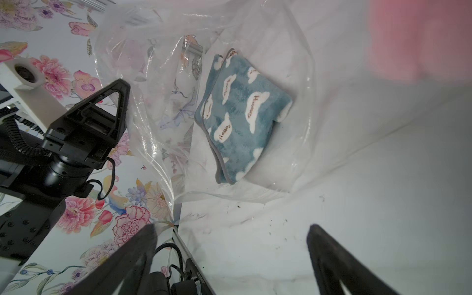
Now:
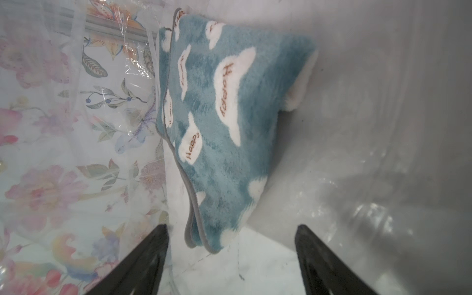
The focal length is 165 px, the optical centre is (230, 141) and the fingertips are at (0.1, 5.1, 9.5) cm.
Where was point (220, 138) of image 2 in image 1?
[244, 129]
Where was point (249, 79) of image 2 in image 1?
[264, 105]
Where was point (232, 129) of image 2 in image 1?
[251, 125]
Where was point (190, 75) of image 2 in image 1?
[233, 92]
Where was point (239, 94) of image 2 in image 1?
[258, 110]
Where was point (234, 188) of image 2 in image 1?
[246, 153]
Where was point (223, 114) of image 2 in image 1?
[248, 117]
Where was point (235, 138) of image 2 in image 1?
[252, 129]
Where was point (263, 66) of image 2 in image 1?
[270, 102]
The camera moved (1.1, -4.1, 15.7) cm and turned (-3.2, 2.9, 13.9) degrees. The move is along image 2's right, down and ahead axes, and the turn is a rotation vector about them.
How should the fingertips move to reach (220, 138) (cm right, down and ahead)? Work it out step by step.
Same point in image 1: (244, 129)
Lens distortion: small, but non-square pixels can throw off triangulation
Estimated depth ≈ 15.6 cm
Right of the camera = (x - centre x) × depth / focal length = (220 - 230) × 15.6 / 165 = -0.9 cm
Down from the camera = (y - centre y) × depth / focal length = (138 - 141) × 15.6 / 165 = -0.3 cm
Offset = (right, down, depth) - fingertips = (-0.9, -0.3, 15.6) - (0.1, 5.1, 9.5) = (-1.0, -5.4, 6.1) cm
Would the fingertips close on that exact spot? no
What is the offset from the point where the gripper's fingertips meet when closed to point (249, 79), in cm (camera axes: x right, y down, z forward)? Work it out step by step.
Same point in image 1: (264, 105)
Lens distortion: small, but non-square pixels can throw off triangulation
Estimated depth ≈ 10.7 cm
Right of the camera ≈ 1.2 cm
Down from the camera ≈ -3.8 cm
Offset = (right, down, depth) - fingertips = (1.2, -3.8, 10.7) - (0.1, 5.1, 9.5) = (1.1, -8.9, 1.2) cm
Would the fingertips close on that exact spot? no
